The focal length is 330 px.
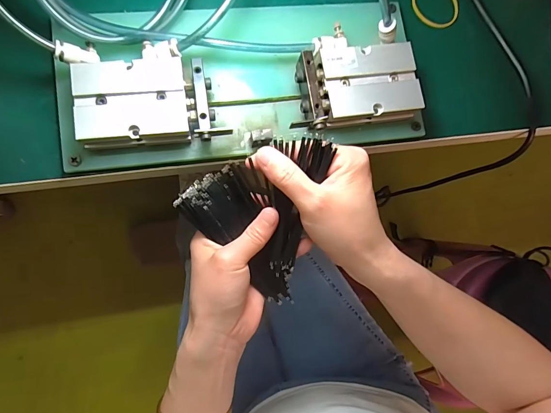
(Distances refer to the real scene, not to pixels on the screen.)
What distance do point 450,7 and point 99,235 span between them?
0.95 m

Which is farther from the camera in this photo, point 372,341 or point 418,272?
point 372,341

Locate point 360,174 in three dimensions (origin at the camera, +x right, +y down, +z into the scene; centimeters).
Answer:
(5.7, -2.1, 22.6)

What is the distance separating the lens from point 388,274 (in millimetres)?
226

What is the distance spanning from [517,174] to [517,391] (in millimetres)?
1113

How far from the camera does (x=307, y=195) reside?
0.21 metres

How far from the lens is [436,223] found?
1.26 m

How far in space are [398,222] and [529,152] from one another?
48.1cm

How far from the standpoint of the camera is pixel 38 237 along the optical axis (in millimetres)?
905

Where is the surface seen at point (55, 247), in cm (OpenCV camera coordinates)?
(-63.5, 11.9, 91.5)

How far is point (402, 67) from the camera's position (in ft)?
0.86

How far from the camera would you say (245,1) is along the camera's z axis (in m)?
0.28

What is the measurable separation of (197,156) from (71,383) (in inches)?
36.67

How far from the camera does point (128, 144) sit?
0.23m

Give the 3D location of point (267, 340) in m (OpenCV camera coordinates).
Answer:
(-0.013, 0.209, 0.499)

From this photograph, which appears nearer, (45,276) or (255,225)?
(255,225)

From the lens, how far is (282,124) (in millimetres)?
261

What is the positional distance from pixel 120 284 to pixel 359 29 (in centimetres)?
90.4

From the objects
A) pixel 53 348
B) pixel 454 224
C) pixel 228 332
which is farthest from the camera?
pixel 454 224

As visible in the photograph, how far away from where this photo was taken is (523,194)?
1.17m

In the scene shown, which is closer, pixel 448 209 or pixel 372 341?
pixel 372 341

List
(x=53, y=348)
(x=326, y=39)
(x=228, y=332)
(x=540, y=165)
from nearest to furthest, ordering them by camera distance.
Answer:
(x=228, y=332) < (x=326, y=39) < (x=53, y=348) < (x=540, y=165)

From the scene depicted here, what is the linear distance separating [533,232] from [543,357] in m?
1.18
